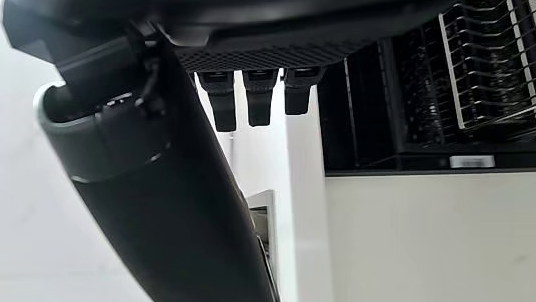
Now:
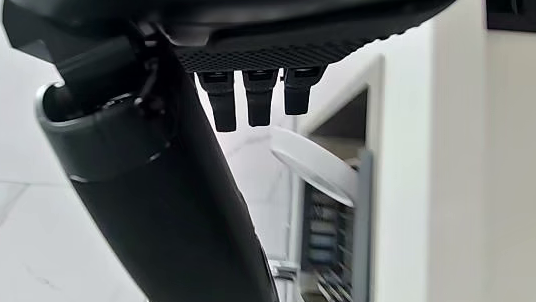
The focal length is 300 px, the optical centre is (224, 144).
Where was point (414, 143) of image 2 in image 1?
[286, 273]
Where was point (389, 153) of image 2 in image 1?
[275, 276]
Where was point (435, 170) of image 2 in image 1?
[301, 292]
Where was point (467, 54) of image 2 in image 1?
[316, 205]
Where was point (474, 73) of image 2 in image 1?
[321, 218]
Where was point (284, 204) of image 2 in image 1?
hidden
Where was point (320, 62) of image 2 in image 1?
on the gripper
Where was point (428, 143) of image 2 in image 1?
[295, 273]
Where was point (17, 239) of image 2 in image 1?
out of view
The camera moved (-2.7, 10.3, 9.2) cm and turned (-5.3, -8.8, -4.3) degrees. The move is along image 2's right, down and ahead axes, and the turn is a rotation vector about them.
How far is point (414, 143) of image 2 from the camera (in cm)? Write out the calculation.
Same point in image 1: (286, 273)
Lens distortion: small
With the camera's turn undone = (286, 273) rotated by (5.3, 8.8, 4.3) degrees = (324, 252)
Disparity in y = 252 − 143 = 109 px
Pixels from centre = 252 − 144 = 108 px
Depth = (focal length × move down − pixels from centre × move ahead) / disparity = (300 × 10.3 − 108 × 9.2) / 109 = (3090 − 993.6) / 109 = 2096.4 / 109 = 19.2 cm
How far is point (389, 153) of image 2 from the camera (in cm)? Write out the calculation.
Same point in image 1: (275, 276)
Lens distortion: small
With the camera's turn undone = (275, 276) rotated by (5.3, 8.8, 4.3) degrees = (312, 253)
Disparity in y = 253 − 153 = 100 px
Pixels from centre = 253 − 144 = 109 px
Depth = (focal length × move down − pixels from centre × move ahead) / disparity = (300 × 10.3 − 109 × 9.2) / 100 = (3090 − 1002.8) / 100 = 2087.2 / 100 = 20.9 cm
